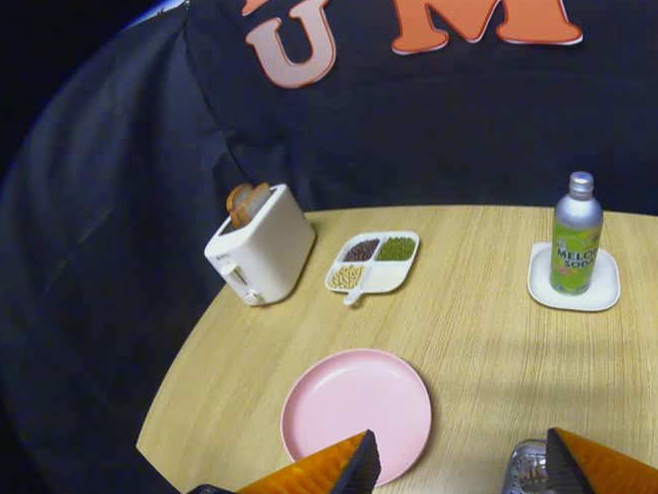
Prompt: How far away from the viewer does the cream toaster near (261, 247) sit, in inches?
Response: 22.0 inches.

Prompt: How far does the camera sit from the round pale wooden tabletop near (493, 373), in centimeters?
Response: 31.7 centimeters.

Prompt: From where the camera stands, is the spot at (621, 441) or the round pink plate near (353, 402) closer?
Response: The spot at (621, 441).

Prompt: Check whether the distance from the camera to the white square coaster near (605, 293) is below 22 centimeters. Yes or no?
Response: No.

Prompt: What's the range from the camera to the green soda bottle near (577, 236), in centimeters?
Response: 28.6 centimeters.

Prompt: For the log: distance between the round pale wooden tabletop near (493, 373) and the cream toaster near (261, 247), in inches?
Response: 16.6 inches.

